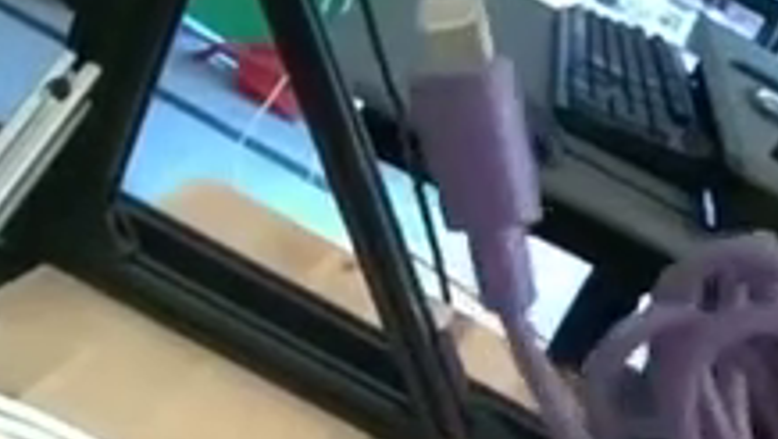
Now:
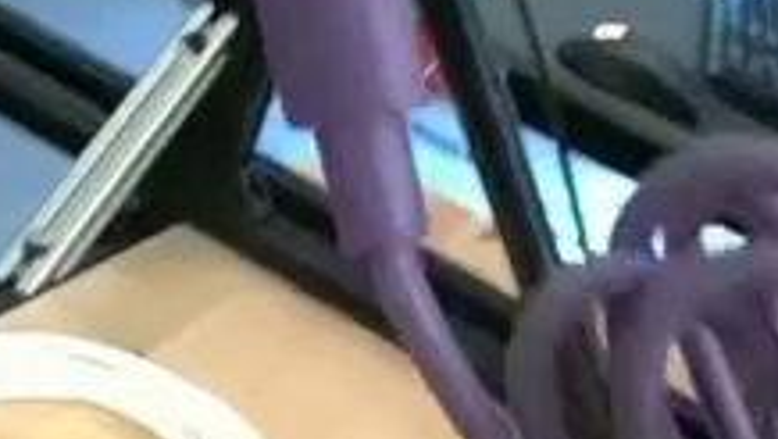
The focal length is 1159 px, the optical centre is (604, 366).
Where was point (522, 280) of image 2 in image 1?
[382, 307]
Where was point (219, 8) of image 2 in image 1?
[82, 56]
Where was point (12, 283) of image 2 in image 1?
out of view
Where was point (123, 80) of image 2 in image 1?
out of view
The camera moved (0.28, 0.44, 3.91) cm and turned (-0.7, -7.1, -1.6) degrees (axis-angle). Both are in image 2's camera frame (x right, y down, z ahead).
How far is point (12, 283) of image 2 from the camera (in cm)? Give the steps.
Match in image 1: out of view, so can't triangulate
Depth by eye ≈ 48.3 cm
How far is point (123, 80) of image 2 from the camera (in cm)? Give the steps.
Match in image 1: out of view, so can't triangulate
Depth by eye ≈ 63.6 cm
